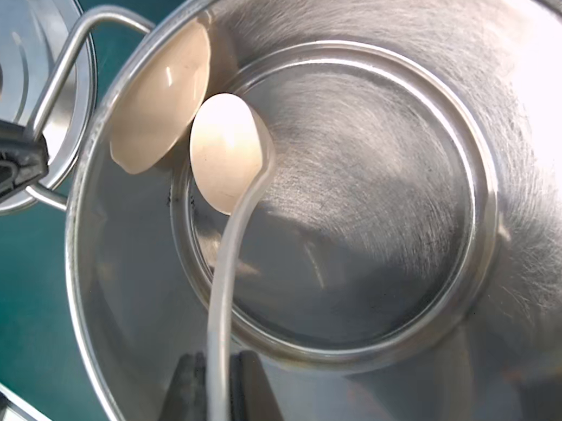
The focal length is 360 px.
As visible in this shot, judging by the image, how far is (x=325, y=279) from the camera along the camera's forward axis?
1.117 feet

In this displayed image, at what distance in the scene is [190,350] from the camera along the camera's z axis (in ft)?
0.967

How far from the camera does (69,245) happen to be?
6.49 inches

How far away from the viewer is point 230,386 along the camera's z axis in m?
0.085

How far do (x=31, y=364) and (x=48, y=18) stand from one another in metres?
0.342

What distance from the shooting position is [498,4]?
174mm

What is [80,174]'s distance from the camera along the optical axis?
0.527 ft

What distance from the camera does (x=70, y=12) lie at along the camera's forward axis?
0.309 metres

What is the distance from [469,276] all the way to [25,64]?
1.451 ft

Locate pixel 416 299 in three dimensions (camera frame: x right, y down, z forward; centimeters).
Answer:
(10.8, 6.6, 34.0)

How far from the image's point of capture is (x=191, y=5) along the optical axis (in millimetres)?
151

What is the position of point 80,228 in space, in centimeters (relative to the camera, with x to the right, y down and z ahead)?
(-9.9, 0.8, 16.7)

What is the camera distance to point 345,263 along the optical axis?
13.30 inches

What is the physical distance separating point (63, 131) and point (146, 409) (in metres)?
0.253

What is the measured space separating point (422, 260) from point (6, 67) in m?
0.426

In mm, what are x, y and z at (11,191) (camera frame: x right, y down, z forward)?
(-126, -8, 150)

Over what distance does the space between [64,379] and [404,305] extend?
342 millimetres
